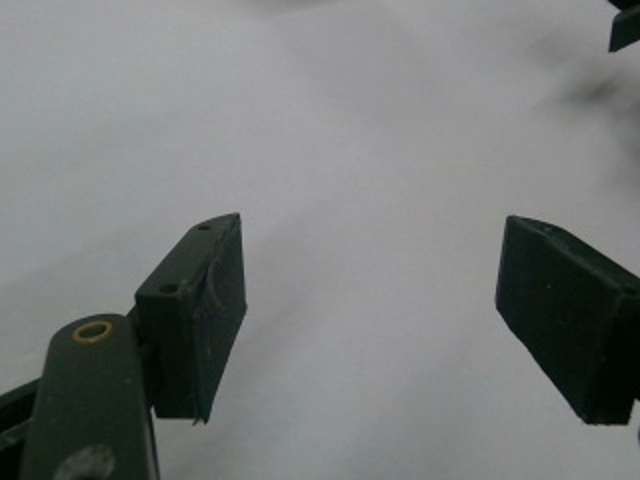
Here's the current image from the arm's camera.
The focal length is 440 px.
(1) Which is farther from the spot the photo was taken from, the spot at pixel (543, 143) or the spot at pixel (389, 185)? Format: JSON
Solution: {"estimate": "spot at pixel (543, 143)"}
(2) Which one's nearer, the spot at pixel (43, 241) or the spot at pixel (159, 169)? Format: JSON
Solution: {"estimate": "spot at pixel (43, 241)"}
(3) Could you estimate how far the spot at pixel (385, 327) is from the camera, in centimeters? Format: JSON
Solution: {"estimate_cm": 17.4}
